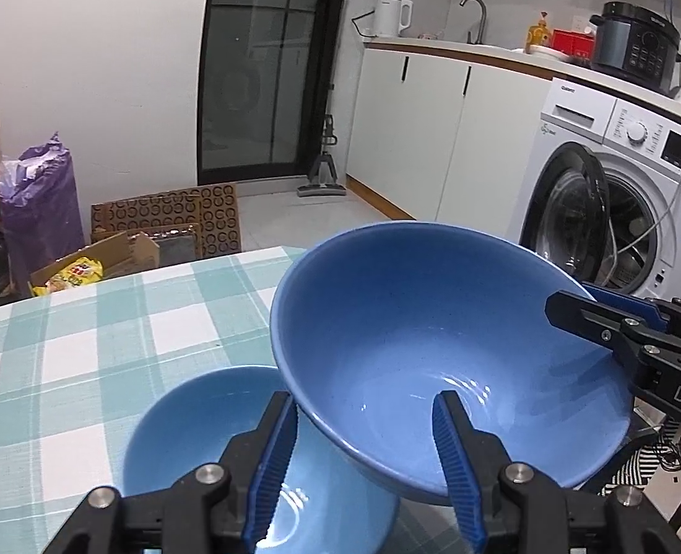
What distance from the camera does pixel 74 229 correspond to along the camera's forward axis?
0.886m

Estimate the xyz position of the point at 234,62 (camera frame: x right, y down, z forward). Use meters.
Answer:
(-0.519, -1.034, 1.572)

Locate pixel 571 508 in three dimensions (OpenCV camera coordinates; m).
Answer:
(0.050, 0.050, 0.060)

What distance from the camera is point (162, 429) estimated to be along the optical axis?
0.736 ft

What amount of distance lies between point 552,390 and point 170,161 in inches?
47.27

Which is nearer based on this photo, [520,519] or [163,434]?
[520,519]

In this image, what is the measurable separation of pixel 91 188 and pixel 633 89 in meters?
1.597

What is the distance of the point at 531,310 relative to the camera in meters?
0.204

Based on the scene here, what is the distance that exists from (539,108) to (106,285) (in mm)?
1251

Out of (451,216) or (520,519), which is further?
(451,216)

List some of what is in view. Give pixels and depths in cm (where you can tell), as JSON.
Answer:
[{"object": "smaller blue bowl", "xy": [329, 517], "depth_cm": 23.5}, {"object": "washing machine", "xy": [636, 200], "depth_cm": 75.1}, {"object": "large blue bowl", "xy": [431, 349], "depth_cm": 22.0}, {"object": "checked table", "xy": [29, 361]}]

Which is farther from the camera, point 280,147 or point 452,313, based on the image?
point 280,147

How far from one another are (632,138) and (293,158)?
1.680m

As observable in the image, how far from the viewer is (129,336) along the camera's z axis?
40.3 cm

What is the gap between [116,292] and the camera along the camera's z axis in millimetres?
468

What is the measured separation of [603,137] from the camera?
771 millimetres

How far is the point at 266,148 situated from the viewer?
1920 mm

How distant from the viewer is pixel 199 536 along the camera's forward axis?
0.054m
